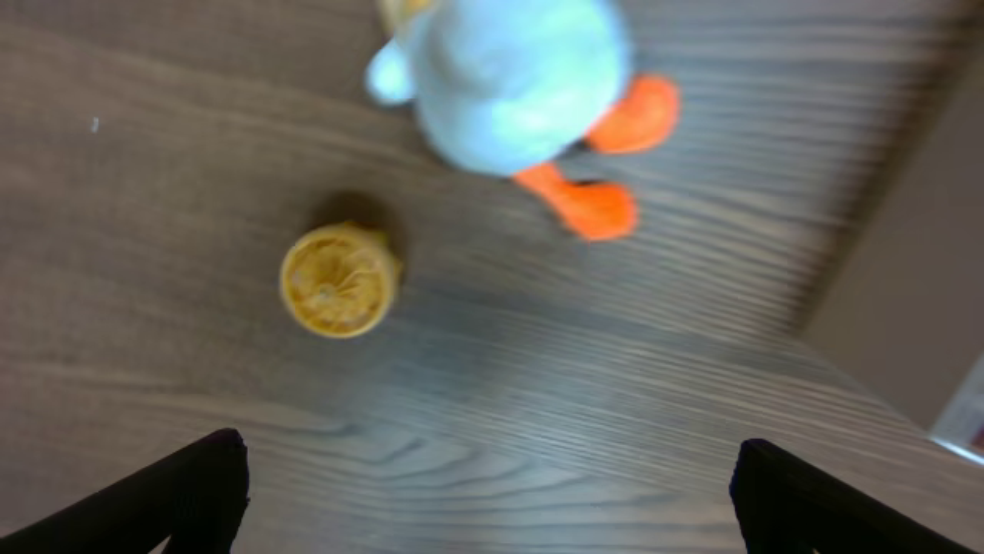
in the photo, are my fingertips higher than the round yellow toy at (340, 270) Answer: no
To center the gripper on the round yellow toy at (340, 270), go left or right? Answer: left
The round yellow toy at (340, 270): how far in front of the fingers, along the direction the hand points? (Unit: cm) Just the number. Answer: 13.2
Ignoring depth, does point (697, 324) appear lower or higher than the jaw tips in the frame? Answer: higher
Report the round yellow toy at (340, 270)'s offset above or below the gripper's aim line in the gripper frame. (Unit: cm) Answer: 2.3 down
